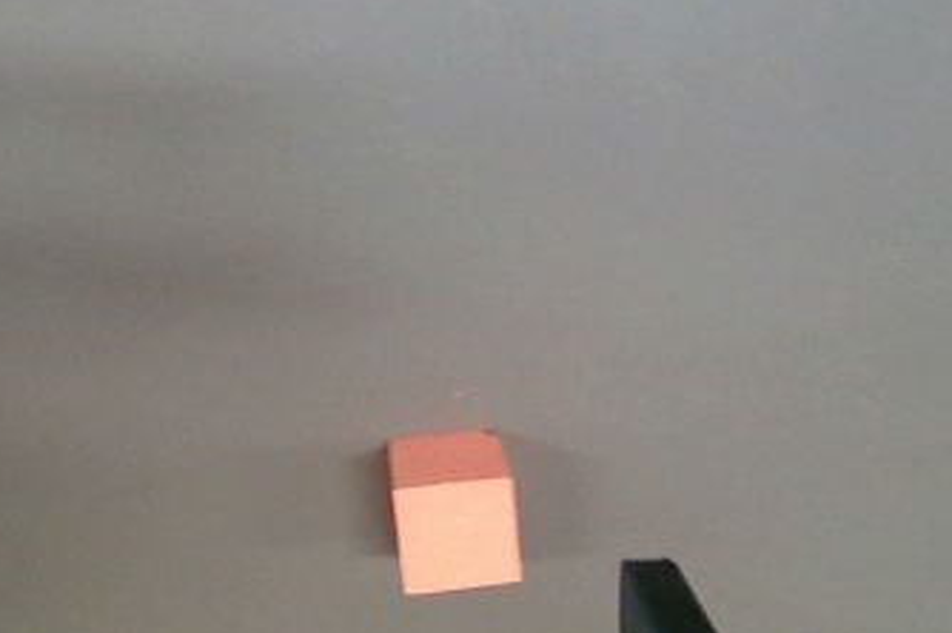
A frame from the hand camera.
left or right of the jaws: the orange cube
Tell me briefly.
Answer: From what I can see, right.
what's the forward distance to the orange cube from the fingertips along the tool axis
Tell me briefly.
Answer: The orange cube: 38.5 cm.
